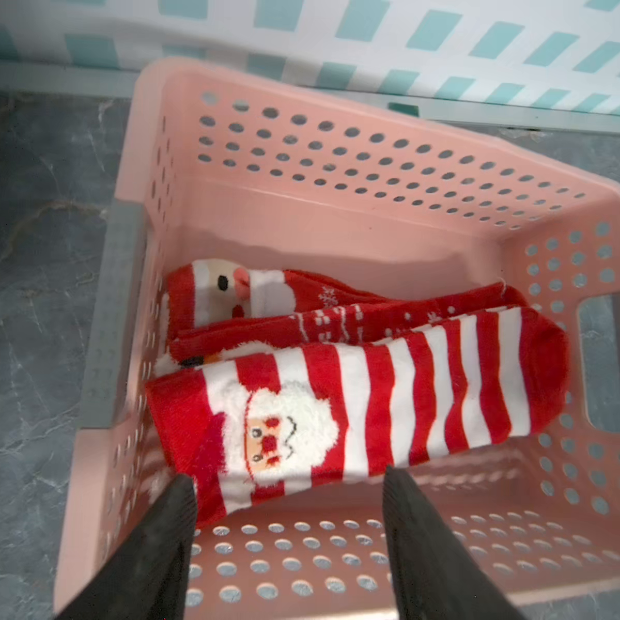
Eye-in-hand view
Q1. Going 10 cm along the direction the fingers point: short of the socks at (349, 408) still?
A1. No.

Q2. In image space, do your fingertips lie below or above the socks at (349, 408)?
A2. Below.

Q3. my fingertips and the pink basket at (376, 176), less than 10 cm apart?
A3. No.

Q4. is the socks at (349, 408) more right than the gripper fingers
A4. Yes.

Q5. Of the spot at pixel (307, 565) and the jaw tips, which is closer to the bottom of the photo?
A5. The spot at pixel (307, 565).

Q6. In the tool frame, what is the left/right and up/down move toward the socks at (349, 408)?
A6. Right: 3.2 cm; down: 3.6 cm.

